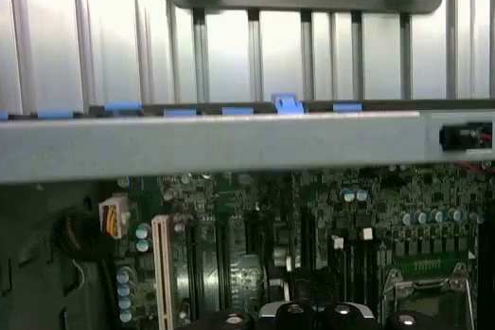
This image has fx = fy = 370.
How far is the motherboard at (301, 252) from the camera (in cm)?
28.0
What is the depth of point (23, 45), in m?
0.25
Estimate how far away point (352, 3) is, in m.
0.28
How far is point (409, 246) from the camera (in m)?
0.28
